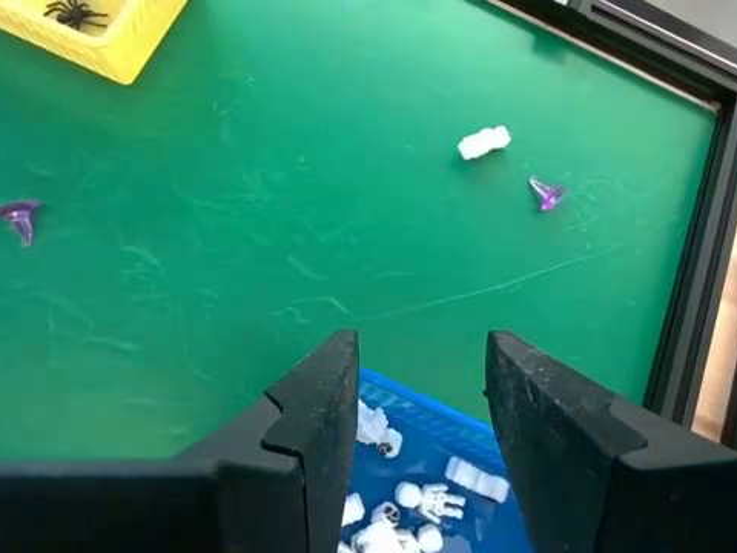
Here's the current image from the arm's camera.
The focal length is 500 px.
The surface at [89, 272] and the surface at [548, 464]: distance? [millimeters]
Best guess: 265mm.

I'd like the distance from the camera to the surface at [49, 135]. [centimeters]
28.7cm.

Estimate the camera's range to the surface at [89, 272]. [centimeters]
27.1cm from the camera.

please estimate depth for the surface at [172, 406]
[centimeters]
That's 26.0cm.

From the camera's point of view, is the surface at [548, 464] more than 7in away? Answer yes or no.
no

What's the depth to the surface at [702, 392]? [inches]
Its depth is about 11.3in.

